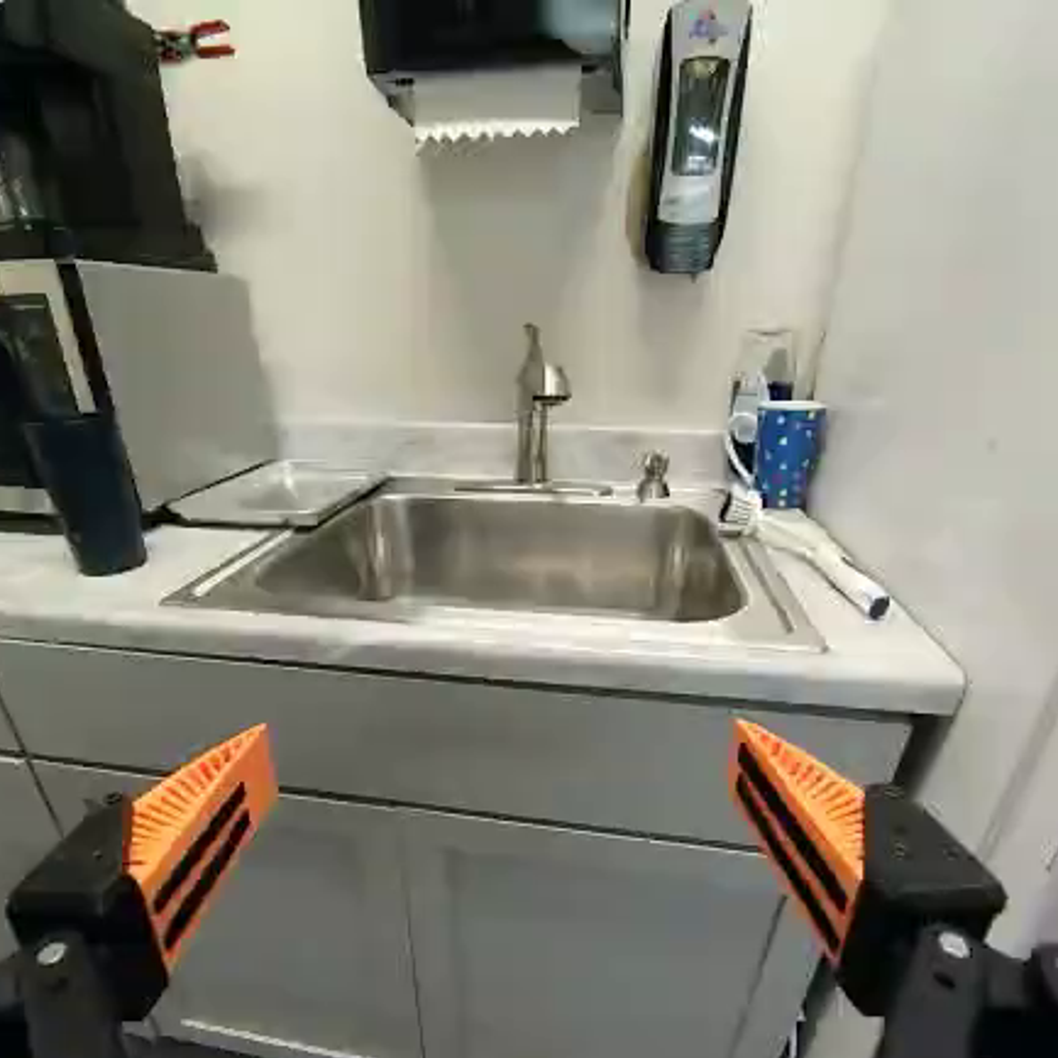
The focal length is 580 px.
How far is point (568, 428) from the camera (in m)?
1.003
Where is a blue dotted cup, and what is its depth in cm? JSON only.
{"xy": [785, 426], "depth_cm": 79.4}
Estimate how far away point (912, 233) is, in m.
0.590
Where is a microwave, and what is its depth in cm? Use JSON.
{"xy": [10, 343], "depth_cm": 67.0}
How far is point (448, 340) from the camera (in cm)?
99.3
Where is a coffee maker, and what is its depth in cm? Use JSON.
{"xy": [30, 152], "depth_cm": 72.5}
